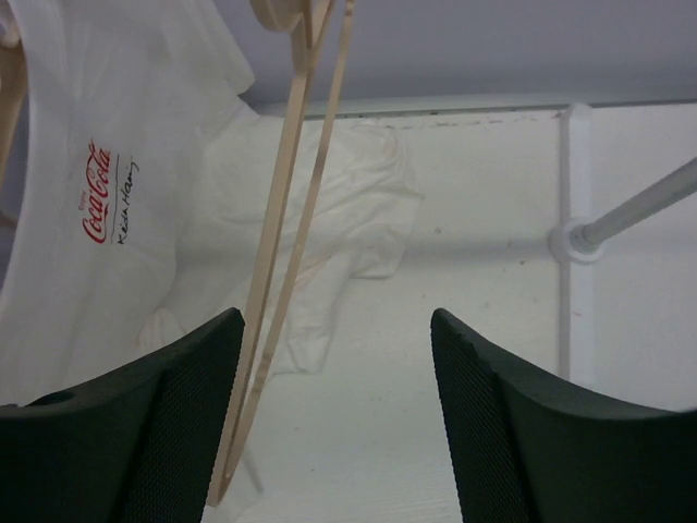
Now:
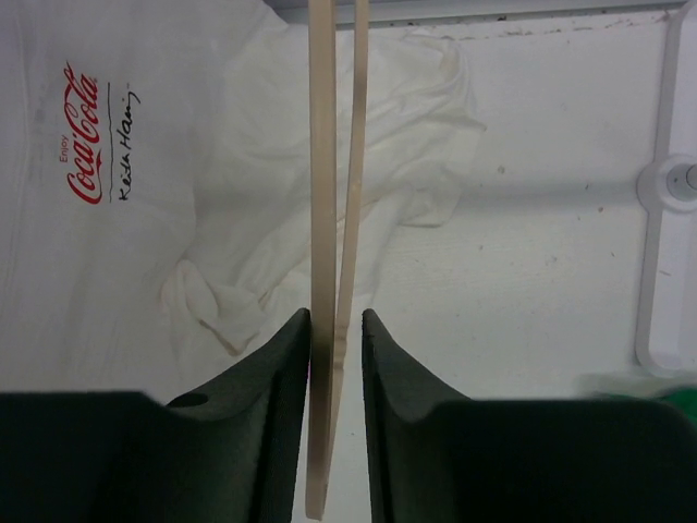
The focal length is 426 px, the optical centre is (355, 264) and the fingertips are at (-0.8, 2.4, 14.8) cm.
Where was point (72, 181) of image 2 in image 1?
[85, 224]
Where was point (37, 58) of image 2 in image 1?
[74, 135]
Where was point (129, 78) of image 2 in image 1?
[132, 152]
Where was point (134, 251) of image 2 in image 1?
[124, 287]
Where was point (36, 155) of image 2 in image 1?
[64, 203]
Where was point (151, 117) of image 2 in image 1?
[146, 182]
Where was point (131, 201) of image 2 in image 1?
[126, 245]
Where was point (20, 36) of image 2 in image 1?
[66, 122]
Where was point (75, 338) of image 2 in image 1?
[73, 353]
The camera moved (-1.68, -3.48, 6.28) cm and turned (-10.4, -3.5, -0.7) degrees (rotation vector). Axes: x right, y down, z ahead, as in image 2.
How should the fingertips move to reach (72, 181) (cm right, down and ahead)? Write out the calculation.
In image 1: (85, 224)
Lens distortion: small
Corrected for the turn = (85, 224) rotated by (10.4, 3.5, 0.7) degrees = (113, 144)
Parallax in x = 113 - 72 = 41 px
Pixels from centre = 113 - 355 = -242 px
Depth = (focal length × move right - pixels from centre × move ahead) / parallax = (426 × (-1.68) - (-242) × 6.28) / 41 = (-715.68 - (-1519.76)) / 41 = 804.08 / 41 = 19.6 cm
Right of the camera ≈ -13.2 cm
Down from the camera ≈ -3.9 cm
Offset = (right, down, depth) - fingertips = (-13.2, -3.9, 19.6) - (-0.8, 2.4, 14.8) = (-12.4, -6.3, 4.8) cm
Between the fingers? no
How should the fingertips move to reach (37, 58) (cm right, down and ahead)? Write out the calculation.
In image 1: (74, 135)
Lens distortion: small
Corrected for the turn = (74, 135) rotated by (10.4, 3.5, 0.7) degrees = (93, 48)
Parallax in x = 93 - 37 = 56 px
Pixels from centre = 93 - 355 = -262 px
Depth = (focal length × move right - pixels from centre × move ahead) / parallax = (426 × (-1.68) - (-262) × 6.28) / 56 = (-715.68 - (-1645.36)) / 56 = 929.68 / 56 = 16.6 cm
Right of the camera ≈ -12.5 cm
Down from the camera ≈ -8.2 cm
Offset = (right, down, depth) - fingertips = (-12.5, -8.2, 16.6) - (-0.8, 2.4, 14.8) = (-11.7, -10.6, 1.8) cm
Between the fingers? no
